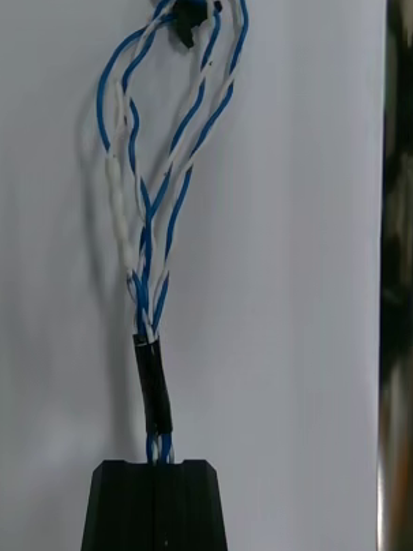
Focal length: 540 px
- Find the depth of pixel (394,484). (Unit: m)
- about 0.147 metres
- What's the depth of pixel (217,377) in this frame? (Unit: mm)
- about 129 millimetres
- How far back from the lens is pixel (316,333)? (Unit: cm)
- about 13.5 centimetres
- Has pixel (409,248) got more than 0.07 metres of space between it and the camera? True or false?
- true
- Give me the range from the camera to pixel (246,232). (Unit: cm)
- about 12.3 centimetres
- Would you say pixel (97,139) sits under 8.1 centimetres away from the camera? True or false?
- false
